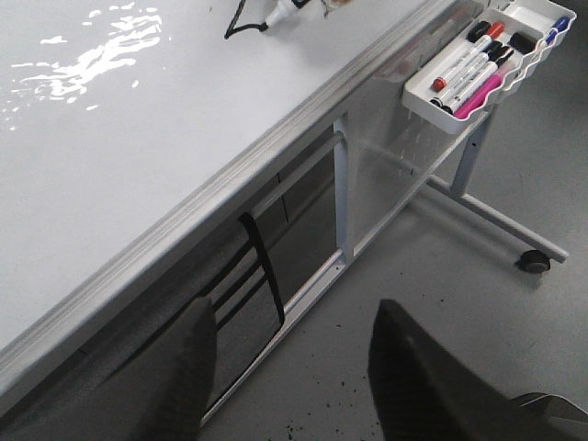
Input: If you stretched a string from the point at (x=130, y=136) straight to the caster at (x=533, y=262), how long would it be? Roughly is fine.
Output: My estimate is 108 centimeters.
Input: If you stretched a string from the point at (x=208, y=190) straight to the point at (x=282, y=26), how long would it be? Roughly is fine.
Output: My estimate is 13 centimeters.
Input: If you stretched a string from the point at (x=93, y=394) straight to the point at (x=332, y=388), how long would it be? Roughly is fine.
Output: My estimate is 101 centimeters.
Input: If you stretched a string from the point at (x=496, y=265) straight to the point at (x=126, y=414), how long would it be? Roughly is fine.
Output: My estimate is 120 centimeters.
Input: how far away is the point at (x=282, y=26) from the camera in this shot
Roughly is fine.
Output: 32 centimeters, roughly.
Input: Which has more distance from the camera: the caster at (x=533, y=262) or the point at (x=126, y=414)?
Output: The caster at (x=533, y=262) is further.
